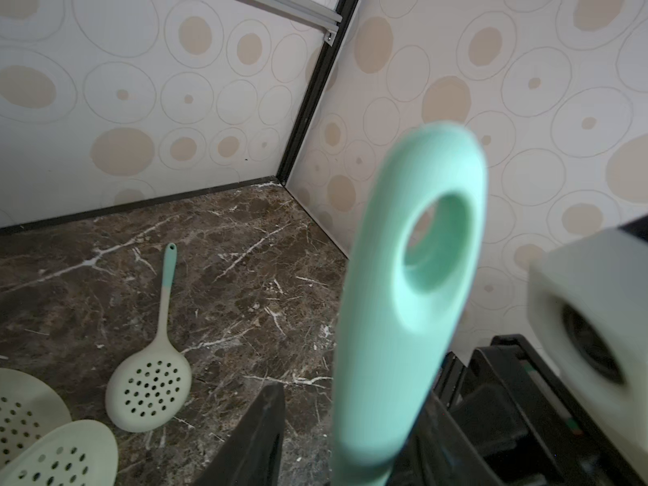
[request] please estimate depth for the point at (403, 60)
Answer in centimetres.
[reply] Around 59 cm
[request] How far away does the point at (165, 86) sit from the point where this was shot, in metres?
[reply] Around 0.53 m
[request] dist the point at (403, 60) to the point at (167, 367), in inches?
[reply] Around 28 in
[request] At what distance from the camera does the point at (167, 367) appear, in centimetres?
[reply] Around 42 cm
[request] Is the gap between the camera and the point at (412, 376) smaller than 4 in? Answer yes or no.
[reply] Yes
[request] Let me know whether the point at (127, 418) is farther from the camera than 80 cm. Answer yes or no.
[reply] No
